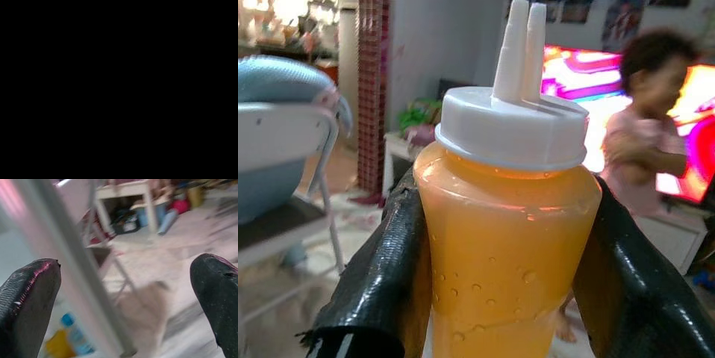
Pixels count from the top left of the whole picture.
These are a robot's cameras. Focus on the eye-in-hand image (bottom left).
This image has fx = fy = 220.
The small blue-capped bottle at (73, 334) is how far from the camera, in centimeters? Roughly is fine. 52
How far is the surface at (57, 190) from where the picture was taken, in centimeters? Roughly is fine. 36
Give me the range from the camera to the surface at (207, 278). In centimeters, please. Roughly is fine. 9
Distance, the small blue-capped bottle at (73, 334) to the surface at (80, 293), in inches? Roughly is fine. 6
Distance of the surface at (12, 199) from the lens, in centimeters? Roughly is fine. 28
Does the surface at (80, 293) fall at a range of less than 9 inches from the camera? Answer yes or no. no
